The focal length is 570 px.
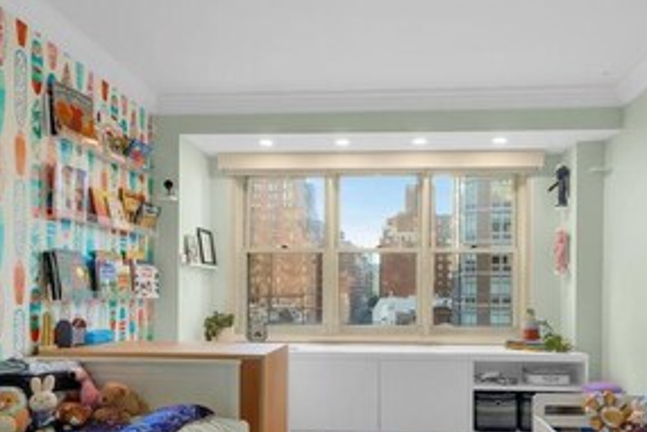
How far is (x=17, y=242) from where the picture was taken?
2.68m

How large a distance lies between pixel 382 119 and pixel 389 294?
4.87ft

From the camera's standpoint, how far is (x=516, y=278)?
177 inches

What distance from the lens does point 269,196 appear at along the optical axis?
4.89 m

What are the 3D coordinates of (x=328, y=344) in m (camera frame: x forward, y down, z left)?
(4.45, 1.05, -0.05)

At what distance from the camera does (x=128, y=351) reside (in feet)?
9.00

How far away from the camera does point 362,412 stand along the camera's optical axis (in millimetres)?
3925

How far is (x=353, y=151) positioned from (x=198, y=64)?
1437 mm

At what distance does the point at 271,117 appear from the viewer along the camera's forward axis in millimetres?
4136

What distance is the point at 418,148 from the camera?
4.50 metres

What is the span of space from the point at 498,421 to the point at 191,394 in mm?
2315

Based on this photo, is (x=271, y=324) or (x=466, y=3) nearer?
(x=466, y=3)

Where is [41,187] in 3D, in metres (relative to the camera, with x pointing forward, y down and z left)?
(2.89, -0.11, 1.35)

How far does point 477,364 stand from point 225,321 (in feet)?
6.39

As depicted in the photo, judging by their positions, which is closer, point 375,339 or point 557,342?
point 557,342

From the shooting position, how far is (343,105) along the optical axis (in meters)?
4.04

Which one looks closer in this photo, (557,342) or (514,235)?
(557,342)

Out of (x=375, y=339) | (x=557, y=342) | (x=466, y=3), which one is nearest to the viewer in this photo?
(x=466, y=3)

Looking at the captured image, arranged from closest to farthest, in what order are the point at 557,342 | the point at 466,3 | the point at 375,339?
1. the point at 466,3
2. the point at 557,342
3. the point at 375,339

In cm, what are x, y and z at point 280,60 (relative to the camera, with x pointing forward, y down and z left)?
(346, -87, 23)

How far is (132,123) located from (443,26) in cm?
208

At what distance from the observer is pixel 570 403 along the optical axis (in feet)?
10.2

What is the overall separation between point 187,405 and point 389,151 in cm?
274
